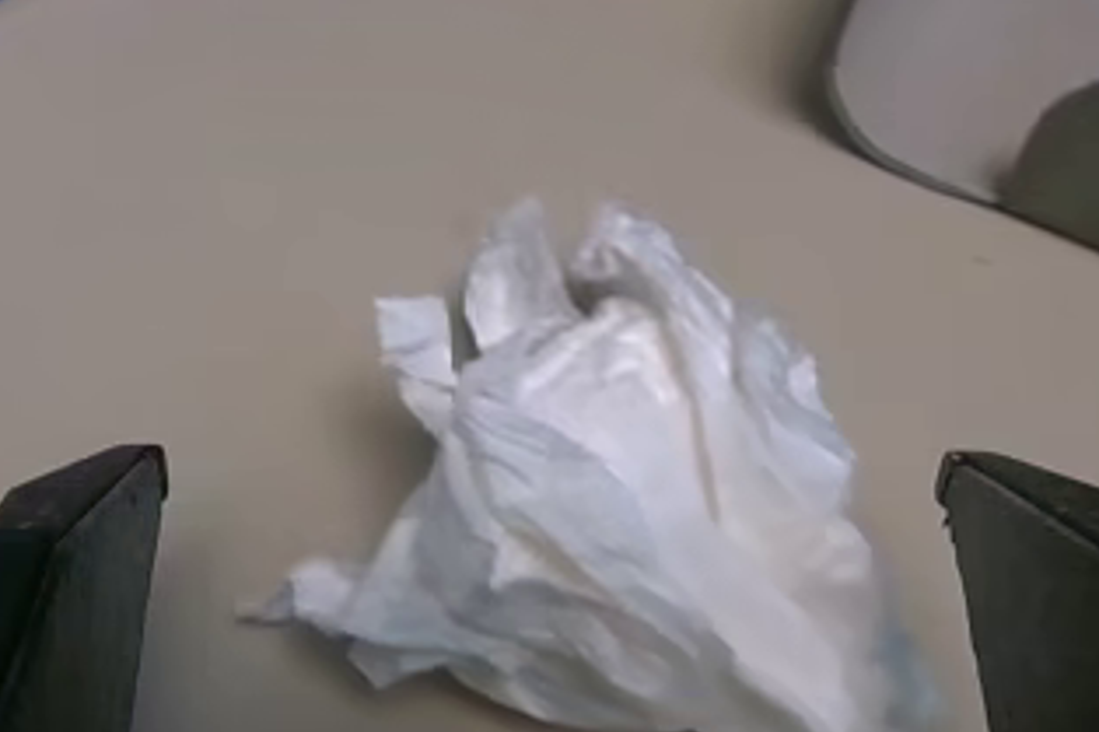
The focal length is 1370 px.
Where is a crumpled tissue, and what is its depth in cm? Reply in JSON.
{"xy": [617, 499], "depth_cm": 12.3}
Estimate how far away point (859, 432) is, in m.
0.16
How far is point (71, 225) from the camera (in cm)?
18.4
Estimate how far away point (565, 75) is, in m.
0.20
